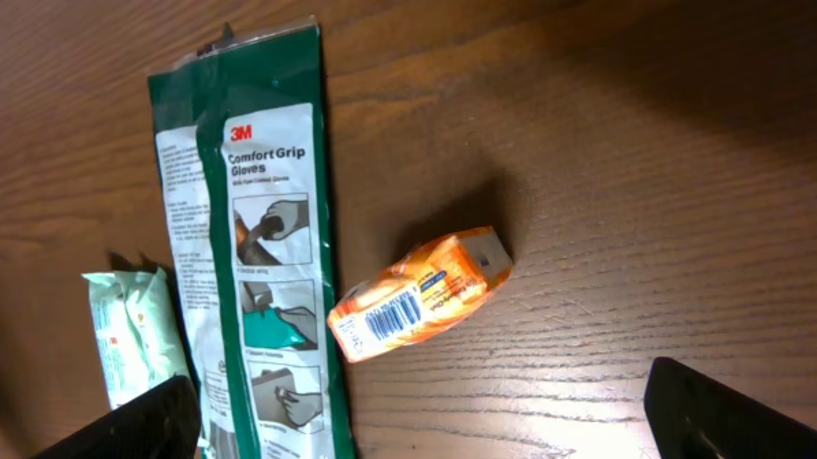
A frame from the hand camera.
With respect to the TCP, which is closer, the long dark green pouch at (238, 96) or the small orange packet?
the small orange packet

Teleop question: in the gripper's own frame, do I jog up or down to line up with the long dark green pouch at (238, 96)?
up

